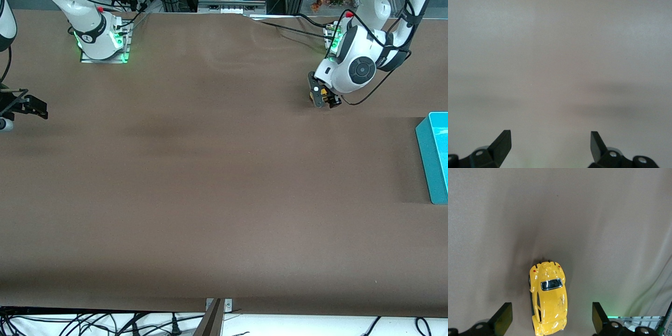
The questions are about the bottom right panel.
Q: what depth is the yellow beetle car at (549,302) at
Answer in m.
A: The camera is 0.158 metres from the yellow beetle car at (549,302).
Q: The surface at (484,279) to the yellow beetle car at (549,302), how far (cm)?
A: My estimate is 8.1 centimetres.
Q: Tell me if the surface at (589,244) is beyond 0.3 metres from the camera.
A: No.
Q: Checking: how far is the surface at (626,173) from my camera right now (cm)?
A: The depth is 20.4 centimetres.
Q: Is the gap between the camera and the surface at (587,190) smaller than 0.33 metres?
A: Yes.
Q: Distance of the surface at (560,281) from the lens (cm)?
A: Roughly 16.6 centimetres from the viewpoint.
